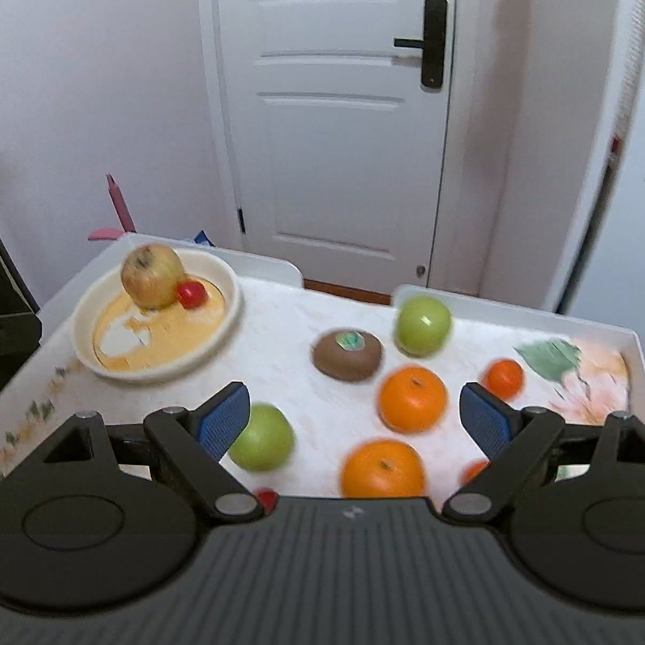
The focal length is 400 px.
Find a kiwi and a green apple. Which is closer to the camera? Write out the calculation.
Kiwi: at (348, 354), depth ≈ 34.6 cm
Green apple: at (262, 437), depth ≈ 27.0 cm
Comparison: 27.0 < 34.6
Answer: green apple
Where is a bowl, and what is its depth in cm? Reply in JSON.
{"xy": [91, 360], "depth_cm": 34.0}
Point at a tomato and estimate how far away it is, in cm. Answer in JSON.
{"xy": [190, 293], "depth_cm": 41.5}
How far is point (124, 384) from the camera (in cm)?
34.9
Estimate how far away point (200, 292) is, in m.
0.422
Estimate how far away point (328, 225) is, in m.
1.467
